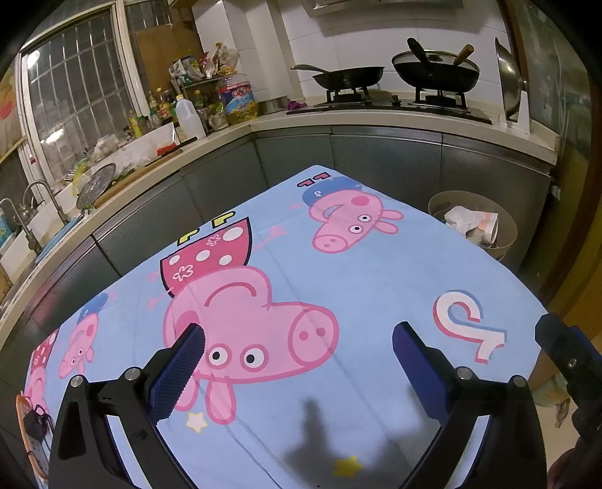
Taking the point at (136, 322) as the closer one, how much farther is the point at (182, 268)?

7.6 cm

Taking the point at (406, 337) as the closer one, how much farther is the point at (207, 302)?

21.8 cm

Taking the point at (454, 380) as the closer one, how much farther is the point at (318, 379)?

15.3 cm

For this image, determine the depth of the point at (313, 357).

23.2 cm

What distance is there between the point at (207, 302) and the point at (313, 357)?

17.4 cm

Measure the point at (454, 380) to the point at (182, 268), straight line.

42.1 cm

